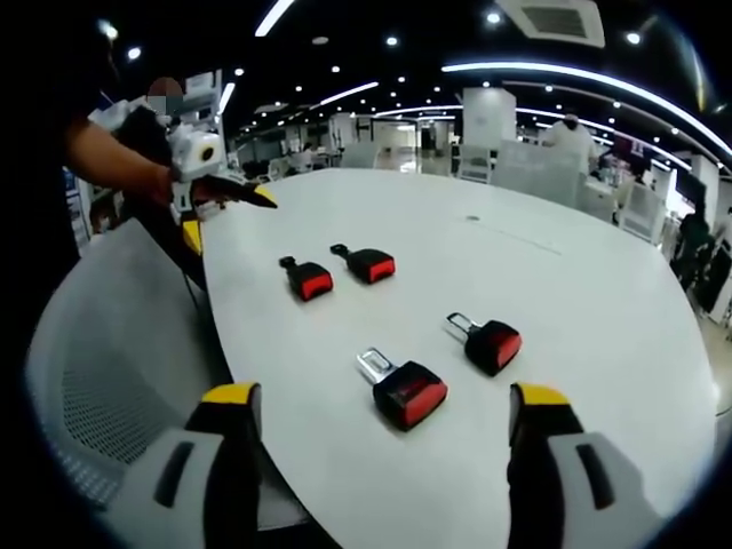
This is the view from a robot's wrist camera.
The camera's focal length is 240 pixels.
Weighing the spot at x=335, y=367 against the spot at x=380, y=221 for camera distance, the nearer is the spot at x=335, y=367.
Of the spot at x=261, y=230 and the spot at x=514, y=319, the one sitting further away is the spot at x=261, y=230.
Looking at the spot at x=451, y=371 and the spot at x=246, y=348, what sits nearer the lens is the spot at x=451, y=371.
